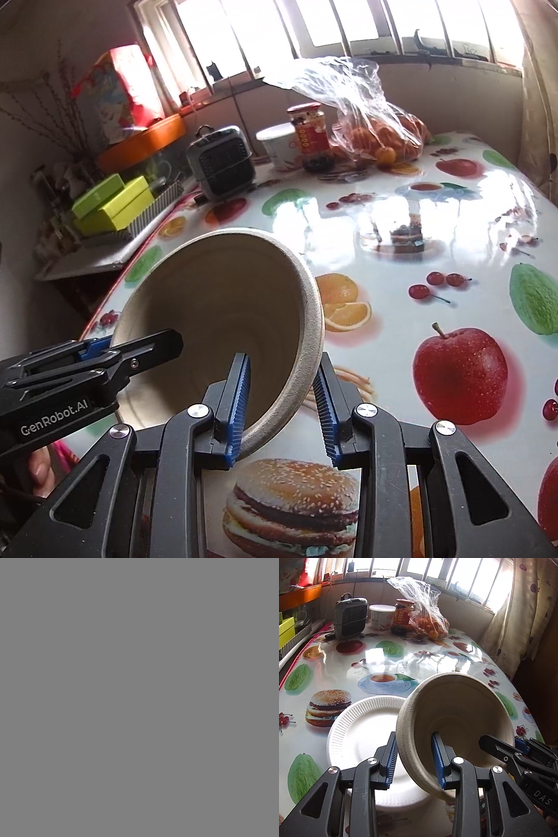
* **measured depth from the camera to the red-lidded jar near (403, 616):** 0.393 metres
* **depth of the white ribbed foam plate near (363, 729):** 0.187 metres
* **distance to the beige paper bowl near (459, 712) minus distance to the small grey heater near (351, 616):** -0.143 metres
